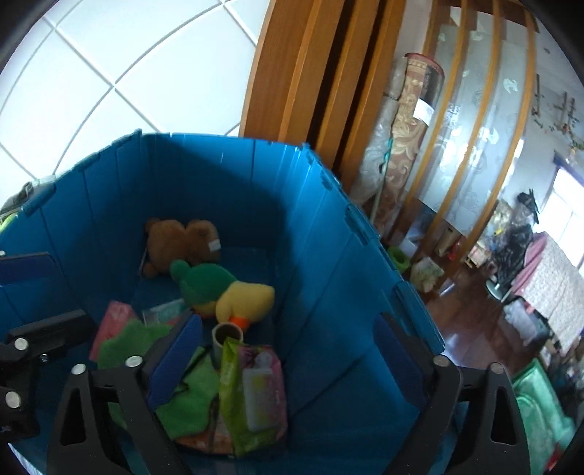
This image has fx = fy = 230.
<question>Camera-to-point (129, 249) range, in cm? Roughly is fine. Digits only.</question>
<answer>38</answer>
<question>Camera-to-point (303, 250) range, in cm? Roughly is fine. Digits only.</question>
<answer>36</answer>
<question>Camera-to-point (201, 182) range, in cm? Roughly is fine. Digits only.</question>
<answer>49</answer>
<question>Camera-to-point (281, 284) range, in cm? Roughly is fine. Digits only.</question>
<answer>44</answer>
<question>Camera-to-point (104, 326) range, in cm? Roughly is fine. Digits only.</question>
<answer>25</answer>
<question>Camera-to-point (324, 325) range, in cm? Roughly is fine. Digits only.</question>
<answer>26</answer>
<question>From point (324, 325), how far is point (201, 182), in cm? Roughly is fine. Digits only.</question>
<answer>42</answer>
